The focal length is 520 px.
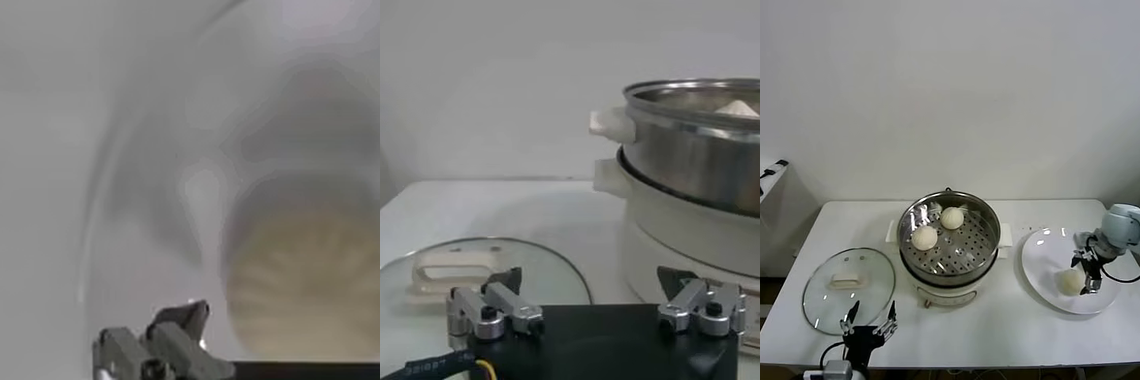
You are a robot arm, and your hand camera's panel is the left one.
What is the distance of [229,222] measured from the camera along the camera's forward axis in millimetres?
253

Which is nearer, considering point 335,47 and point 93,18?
point 335,47

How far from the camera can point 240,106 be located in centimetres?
24.4

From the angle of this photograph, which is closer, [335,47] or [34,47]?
[335,47]

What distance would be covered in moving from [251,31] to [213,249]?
0.340 feet

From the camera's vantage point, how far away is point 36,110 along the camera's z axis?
0.27 m

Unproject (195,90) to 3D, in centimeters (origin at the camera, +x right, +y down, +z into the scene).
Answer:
(0.3, -4.5, 24.1)

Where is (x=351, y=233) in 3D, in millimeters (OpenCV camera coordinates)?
(76, 21, 236)

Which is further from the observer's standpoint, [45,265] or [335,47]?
[45,265]

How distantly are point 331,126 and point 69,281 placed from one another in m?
0.15

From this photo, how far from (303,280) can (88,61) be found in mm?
149

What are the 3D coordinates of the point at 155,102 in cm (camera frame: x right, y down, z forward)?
(-1.4, -3.9, 24.0)

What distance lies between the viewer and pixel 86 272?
249mm

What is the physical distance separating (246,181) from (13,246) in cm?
11.8

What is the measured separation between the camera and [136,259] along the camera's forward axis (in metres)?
0.25

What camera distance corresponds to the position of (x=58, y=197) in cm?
27.0

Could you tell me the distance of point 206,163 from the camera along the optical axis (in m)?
0.25

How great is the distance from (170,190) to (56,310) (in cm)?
8.3

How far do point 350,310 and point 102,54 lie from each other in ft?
0.57

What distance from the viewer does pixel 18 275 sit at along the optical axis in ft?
0.89

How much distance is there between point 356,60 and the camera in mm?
238
